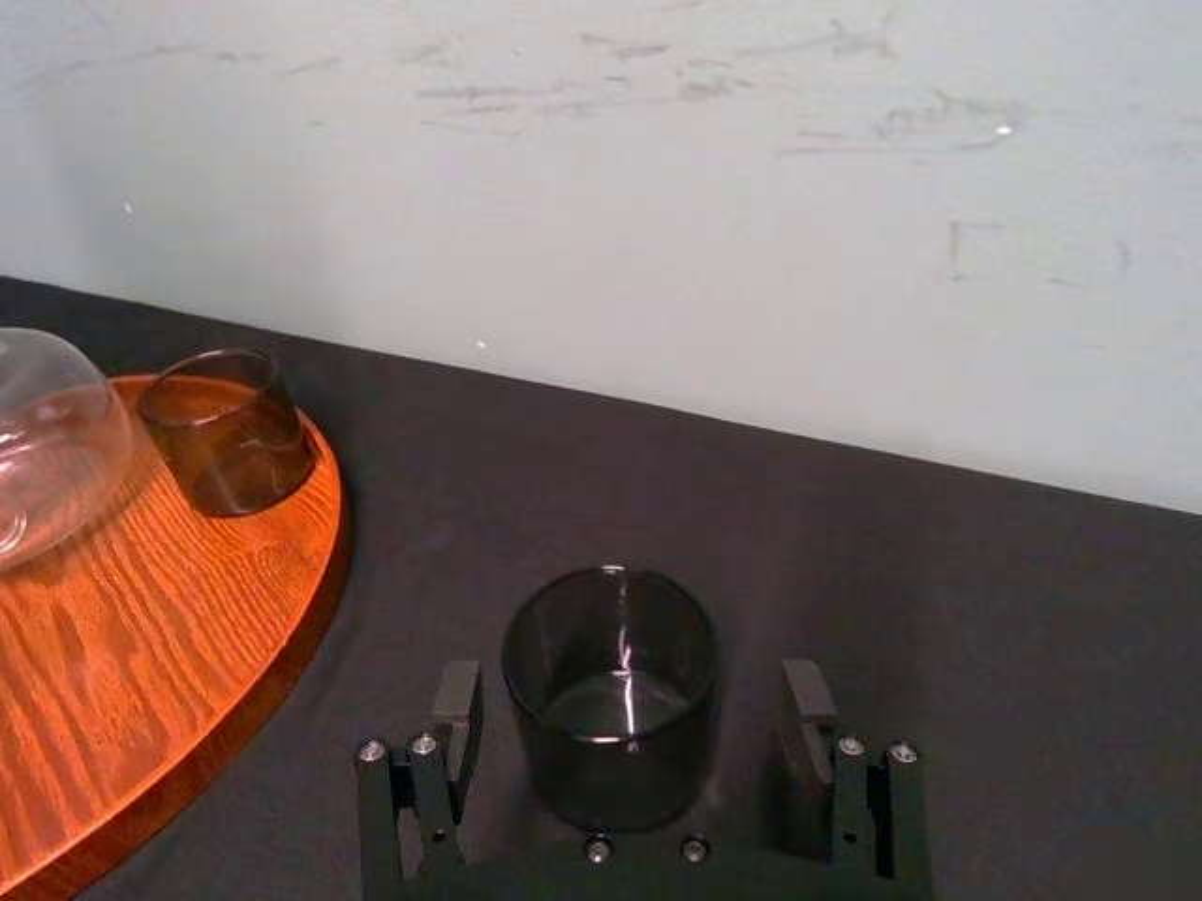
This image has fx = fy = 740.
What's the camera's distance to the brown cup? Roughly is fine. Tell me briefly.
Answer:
35 cm from the camera.
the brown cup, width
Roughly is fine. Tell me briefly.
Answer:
Roughly 6 cm.
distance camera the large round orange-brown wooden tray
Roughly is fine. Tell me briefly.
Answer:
Approximately 31 cm.
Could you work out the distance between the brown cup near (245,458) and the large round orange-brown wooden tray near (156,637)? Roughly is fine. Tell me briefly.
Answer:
Close to 9 cm.
